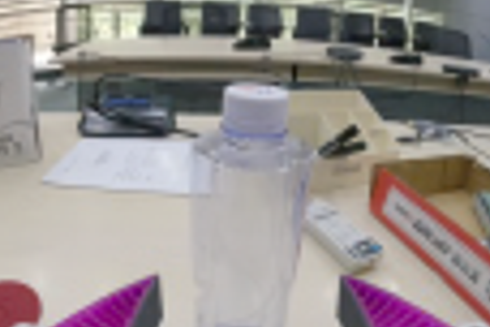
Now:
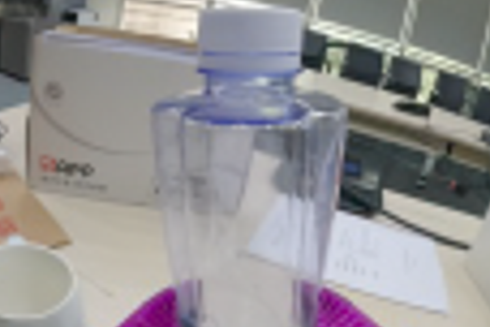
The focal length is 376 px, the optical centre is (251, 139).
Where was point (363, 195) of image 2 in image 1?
[151, 121]
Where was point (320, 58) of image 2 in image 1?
[176, 23]
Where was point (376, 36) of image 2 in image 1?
out of view
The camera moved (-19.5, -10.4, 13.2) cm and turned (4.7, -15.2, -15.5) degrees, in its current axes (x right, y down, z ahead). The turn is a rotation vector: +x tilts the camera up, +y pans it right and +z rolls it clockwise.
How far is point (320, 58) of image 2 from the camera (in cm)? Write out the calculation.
Match in image 1: (176, 23)
Lens distortion: too large to triangulate
Estimated depth ≈ 455.7 cm
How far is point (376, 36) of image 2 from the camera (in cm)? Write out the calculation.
Match in image 1: out of view, so can't triangulate
Estimated depth ≈ 493.2 cm
